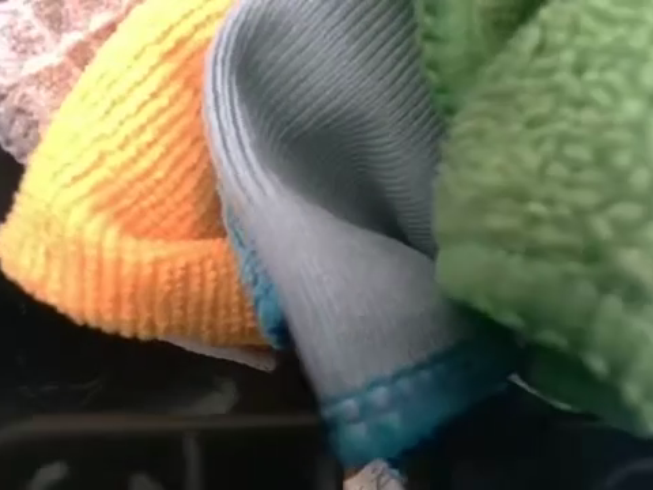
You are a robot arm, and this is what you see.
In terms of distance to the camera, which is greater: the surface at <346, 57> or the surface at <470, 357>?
The surface at <346, 57> is the more distant one.

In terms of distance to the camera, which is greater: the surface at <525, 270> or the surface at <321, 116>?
The surface at <321, 116> is the more distant one.

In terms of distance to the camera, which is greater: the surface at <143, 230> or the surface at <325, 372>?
The surface at <143, 230> is the more distant one.

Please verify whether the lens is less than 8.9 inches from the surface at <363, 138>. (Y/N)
Y

